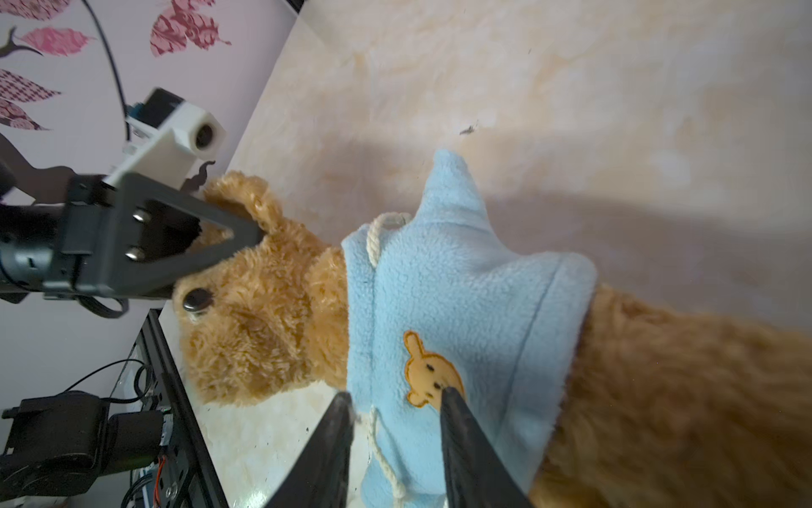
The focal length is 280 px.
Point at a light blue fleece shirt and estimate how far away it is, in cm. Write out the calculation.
Pixel: (495, 307)
Edges: (348, 306), (568, 369)
Size in the image = sqrt((568 - 348)^2 + (369 - 306)^2) = 229 px
Actual size ≈ 8.5 cm
Depth = focal length * actual size / size in the image = 280 * 8.5 / 229 = 10.4 cm
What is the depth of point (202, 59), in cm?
58.1
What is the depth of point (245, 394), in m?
0.16
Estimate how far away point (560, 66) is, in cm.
22.2
